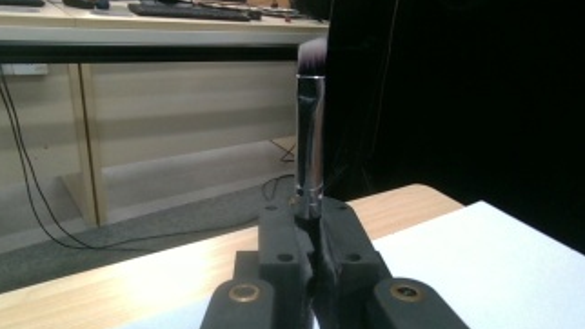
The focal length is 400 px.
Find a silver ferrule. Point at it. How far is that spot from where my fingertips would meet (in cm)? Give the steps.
Where the fingertips would meet: pixel (299, 231), depth ≈ 11.4 cm
Silver ferrule: pixel (309, 182), depth ≈ 9.4 cm
Ahead = object depth - fingertip depth = 9.4 - 11.4 = -2.0 cm
Right of the fingertips ≈ 0.1 cm
Down from the fingertips ≈ -1.3 cm
Total distance = √(ahead² + right² + down²) = √((-2.0)² + 0.1² + (-1.3)²) = 2.4 cm
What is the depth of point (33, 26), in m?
1.009
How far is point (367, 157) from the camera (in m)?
1.512
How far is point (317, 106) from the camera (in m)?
0.089
